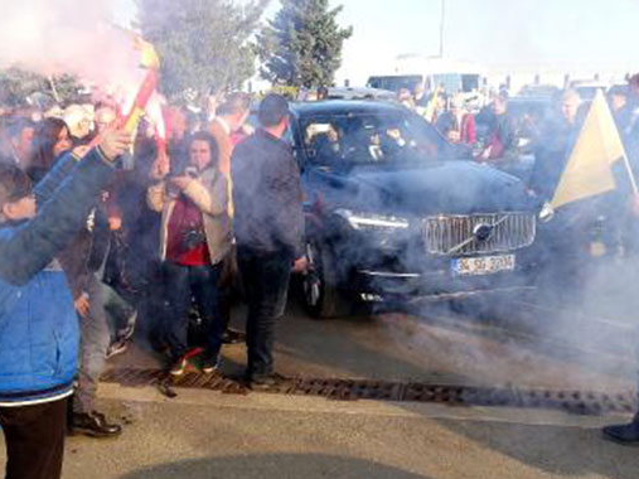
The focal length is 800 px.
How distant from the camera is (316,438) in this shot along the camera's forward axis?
15.2 feet

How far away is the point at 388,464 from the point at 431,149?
4.28 meters

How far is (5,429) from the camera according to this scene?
117 inches

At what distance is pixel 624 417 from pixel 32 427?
3.48m

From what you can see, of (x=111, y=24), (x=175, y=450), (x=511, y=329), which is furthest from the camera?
(x=511, y=329)

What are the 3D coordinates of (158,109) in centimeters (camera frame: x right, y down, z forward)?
(-91, -73, 448)

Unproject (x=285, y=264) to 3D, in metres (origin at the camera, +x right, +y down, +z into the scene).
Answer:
(-0.23, 0.17, 5.39)

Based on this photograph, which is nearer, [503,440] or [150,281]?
[503,440]

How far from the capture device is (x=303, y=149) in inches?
300

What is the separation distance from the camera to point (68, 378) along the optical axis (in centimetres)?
304

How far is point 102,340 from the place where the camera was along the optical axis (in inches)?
185

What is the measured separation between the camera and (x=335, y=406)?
5.08 meters

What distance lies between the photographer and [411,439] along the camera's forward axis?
4.60m

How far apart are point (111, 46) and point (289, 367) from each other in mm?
3020

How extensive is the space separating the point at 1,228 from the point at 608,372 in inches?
167

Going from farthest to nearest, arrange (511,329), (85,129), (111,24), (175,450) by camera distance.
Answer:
1. (511,329)
2. (85,129)
3. (175,450)
4. (111,24)

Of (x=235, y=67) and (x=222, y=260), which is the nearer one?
(x=222, y=260)

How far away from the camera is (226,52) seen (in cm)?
666

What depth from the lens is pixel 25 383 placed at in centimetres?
290

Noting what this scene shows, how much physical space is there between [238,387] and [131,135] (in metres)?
3.13

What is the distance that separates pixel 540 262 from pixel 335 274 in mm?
1730

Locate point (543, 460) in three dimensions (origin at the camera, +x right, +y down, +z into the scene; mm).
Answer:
(1191, 1175, 4301)

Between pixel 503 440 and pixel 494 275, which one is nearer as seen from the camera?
pixel 503 440
